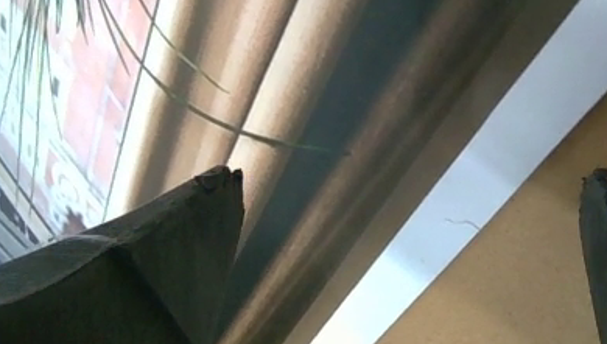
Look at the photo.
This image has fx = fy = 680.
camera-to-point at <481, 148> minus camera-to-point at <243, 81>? -2.4 inches.
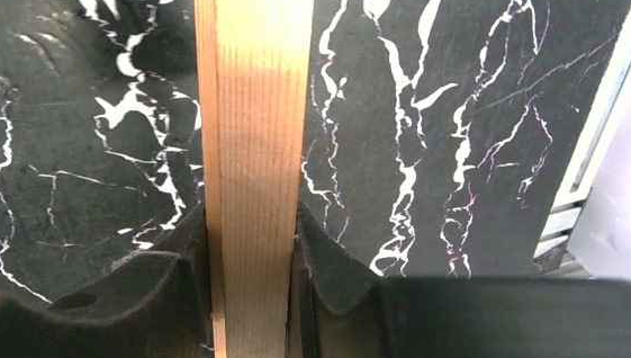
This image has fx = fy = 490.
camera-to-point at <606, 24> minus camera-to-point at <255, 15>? 6.9 inches.
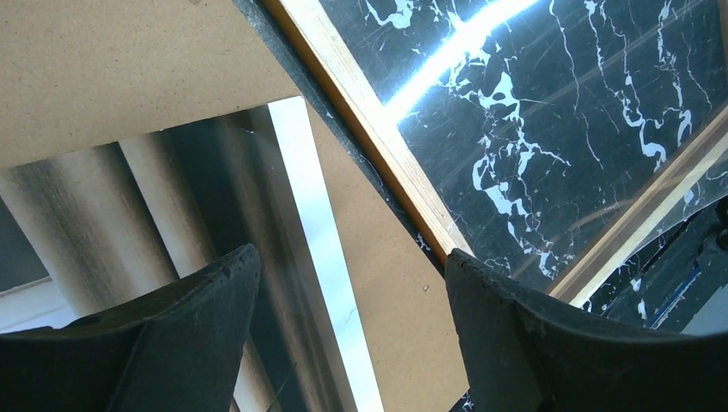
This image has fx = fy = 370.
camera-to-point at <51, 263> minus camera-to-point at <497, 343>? 2.3 inches.
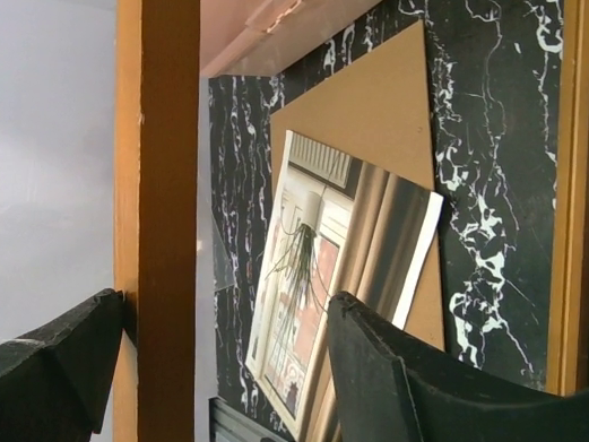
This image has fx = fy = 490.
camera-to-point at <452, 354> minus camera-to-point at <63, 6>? -15.7 inches.
